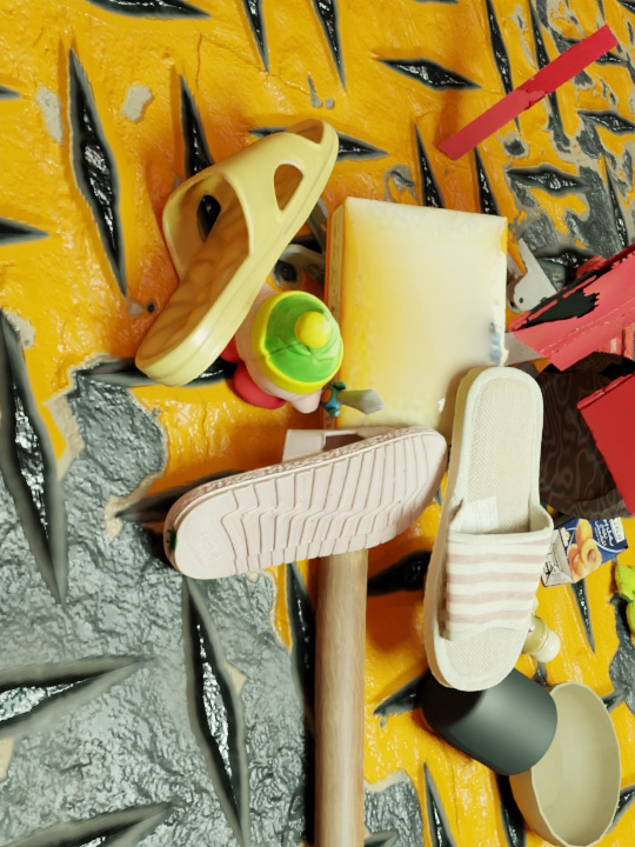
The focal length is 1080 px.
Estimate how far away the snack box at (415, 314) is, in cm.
90.1
